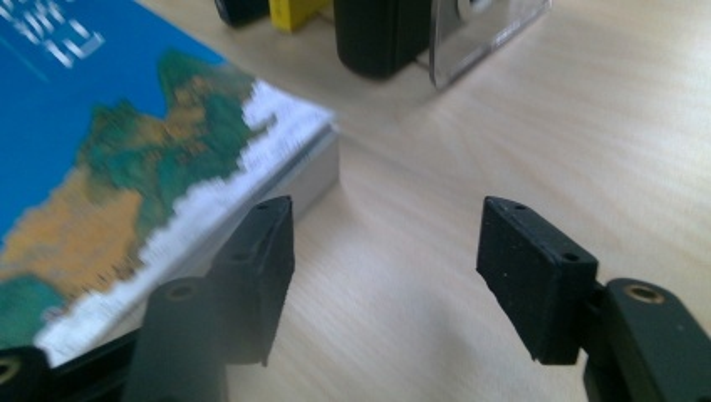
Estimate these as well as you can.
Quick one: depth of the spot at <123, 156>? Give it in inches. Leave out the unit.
5.4
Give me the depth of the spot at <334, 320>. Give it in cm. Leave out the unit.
13.2
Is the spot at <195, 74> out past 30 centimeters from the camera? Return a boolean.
False
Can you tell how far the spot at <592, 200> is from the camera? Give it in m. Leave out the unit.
0.156
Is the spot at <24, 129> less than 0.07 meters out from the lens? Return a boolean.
False
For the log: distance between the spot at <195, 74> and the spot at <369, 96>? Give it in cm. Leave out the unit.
8.8
